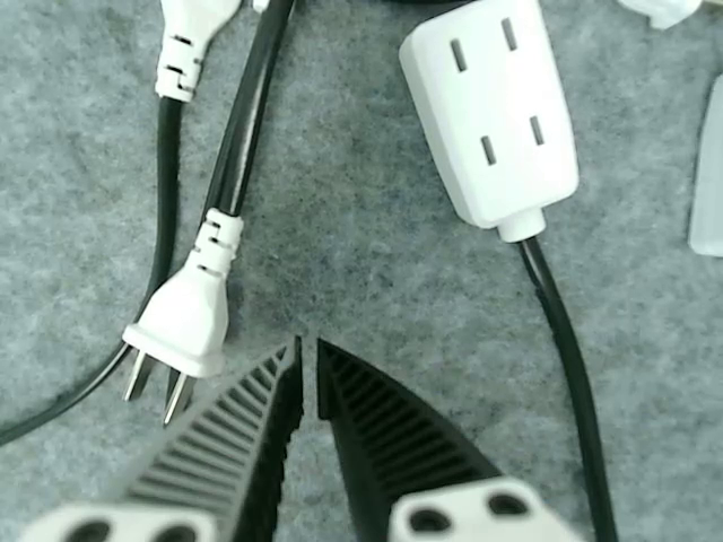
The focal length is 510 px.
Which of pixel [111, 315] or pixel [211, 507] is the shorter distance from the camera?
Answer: Pixel [211, 507].
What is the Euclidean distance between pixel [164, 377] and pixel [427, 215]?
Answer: Approximately 0.072 metres.
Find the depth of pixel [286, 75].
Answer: Approximately 0.112 metres.
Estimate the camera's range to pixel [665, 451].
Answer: Approximately 0.128 metres.
